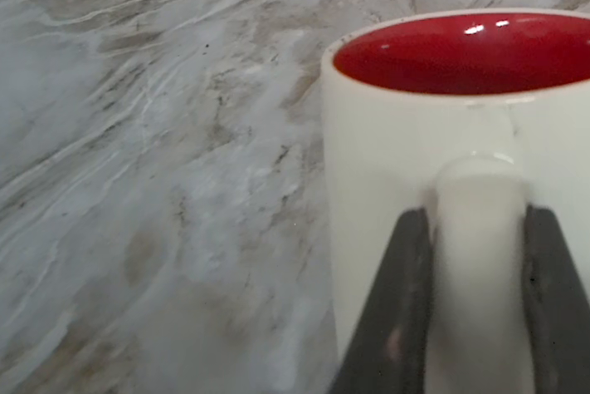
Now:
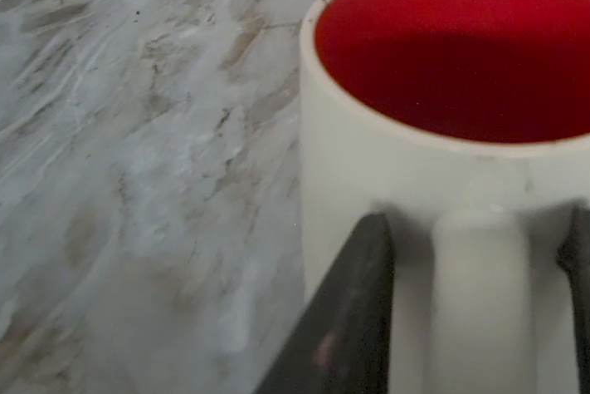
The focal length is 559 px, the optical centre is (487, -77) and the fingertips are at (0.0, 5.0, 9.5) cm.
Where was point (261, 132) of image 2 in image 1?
[317, 172]
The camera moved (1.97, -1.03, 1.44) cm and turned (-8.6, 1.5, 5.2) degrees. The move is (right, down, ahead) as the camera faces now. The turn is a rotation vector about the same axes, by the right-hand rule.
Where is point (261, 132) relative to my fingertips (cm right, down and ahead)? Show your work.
Match in image 1: (317, 172)
Lens distortion: small
Without the rotation = (317, 172) rotated by (8.6, -1.5, -5.2) degrees = (329, 93)
Disparity in x = 329 − 261 = 68 px
Pixels from centre = 329 − 487 = -158 px
Depth = (focal length × move right − pixels from centre × move ahead) / disparity = (559 × 1.97 − (-158) × 1.44) / 68 = (1101.23 − (-227.52)) / 68 = 1328.75 / 68 = 19.5 cm
Right of the camera ≈ -7.9 cm
Down from the camera ≈ 6.8 cm
Offset = (right, down, depth) − fingertips = (-7.9, 6.8, 19.5) − (0.0, 5.0, 9.5) = (-7.9, 1.8, 10.0) cm
Would the fingertips close on that exact spot? no
